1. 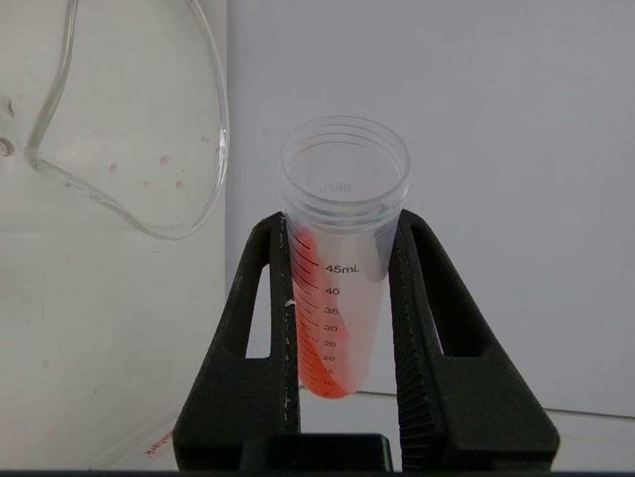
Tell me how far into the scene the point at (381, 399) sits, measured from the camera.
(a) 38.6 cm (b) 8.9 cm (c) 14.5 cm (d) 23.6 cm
(a) 38.6 cm

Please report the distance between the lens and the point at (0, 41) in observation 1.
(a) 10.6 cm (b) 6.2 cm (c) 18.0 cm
(c) 18.0 cm

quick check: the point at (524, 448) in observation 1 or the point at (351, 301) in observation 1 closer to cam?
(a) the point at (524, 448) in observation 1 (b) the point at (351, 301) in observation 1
(a) the point at (524, 448) in observation 1

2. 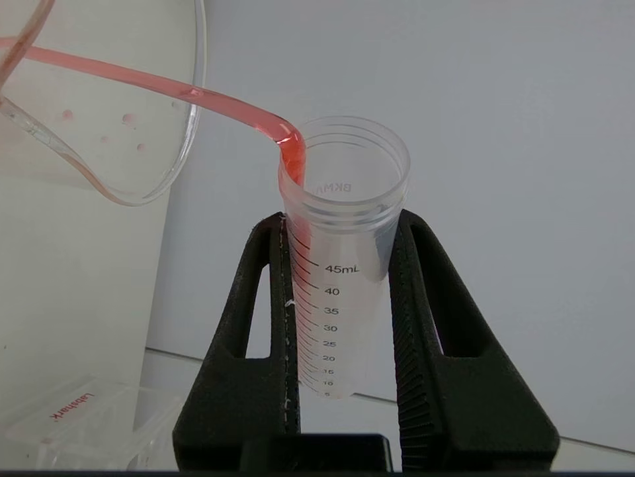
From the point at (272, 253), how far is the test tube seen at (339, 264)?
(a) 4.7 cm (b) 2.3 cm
(b) 2.3 cm

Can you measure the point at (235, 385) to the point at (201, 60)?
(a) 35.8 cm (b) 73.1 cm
(a) 35.8 cm

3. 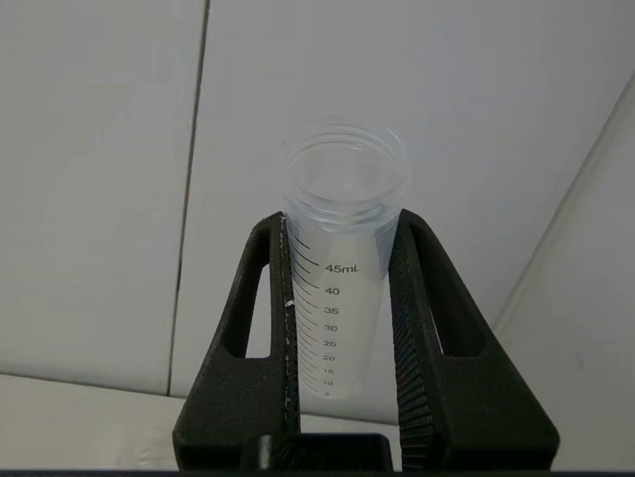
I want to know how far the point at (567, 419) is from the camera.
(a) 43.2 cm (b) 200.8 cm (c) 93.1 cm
(a) 43.2 cm

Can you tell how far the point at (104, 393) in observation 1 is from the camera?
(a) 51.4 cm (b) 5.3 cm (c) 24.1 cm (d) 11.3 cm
(c) 24.1 cm

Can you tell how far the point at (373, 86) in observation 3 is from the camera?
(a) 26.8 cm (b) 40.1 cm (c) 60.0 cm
(b) 40.1 cm

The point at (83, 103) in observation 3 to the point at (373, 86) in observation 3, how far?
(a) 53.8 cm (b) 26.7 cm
(b) 26.7 cm

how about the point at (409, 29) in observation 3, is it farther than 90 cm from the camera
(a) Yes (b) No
(b) No

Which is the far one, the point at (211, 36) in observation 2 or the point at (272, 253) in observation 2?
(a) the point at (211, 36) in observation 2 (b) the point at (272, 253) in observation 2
(a) the point at (211, 36) in observation 2

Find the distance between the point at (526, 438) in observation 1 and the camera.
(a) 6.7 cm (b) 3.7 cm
(a) 6.7 cm

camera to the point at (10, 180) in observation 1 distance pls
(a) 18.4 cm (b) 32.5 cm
(a) 18.4 cm

